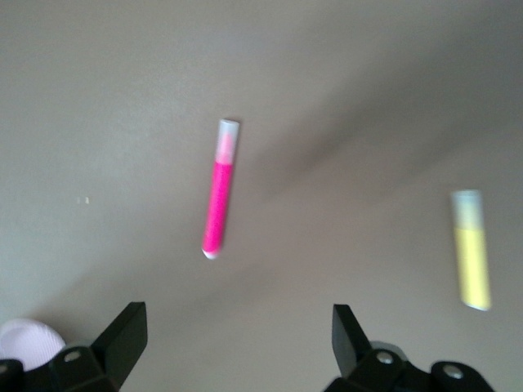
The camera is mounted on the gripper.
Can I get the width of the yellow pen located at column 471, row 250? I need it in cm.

3

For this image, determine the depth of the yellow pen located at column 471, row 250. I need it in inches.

12

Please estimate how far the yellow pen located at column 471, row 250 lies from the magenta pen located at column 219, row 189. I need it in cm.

25

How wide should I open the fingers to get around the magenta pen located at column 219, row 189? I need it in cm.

2

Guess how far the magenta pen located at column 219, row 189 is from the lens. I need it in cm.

30

